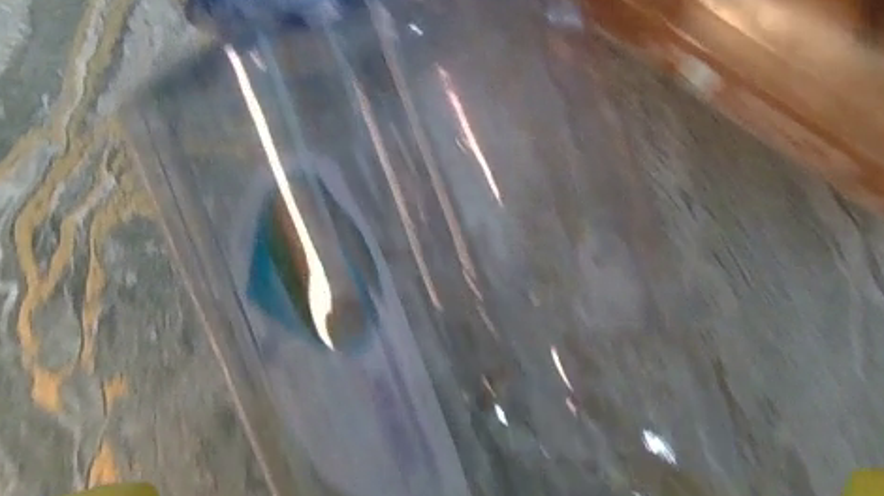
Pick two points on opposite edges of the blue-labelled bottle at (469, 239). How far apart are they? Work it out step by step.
Physical size ≈ 7.3 cm
Edge pixels: (209, 332), (634, 181)
Size in pixels = √((634 − 209)² + (332 − 181)²) = 451 px
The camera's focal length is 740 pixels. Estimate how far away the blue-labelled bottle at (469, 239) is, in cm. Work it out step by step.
Distance from the camera = focal length × physical size / size in pixels = 740 × 7.3 / 451 = 12.0 cm
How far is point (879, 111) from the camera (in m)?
0.073
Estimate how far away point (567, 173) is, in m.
0.121
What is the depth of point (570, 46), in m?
0.119
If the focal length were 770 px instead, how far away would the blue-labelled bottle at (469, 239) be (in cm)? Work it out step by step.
Distance from the camera = focal length × physical size / size in pixels = 770 × 7.3 / 451 = 12.5 cm
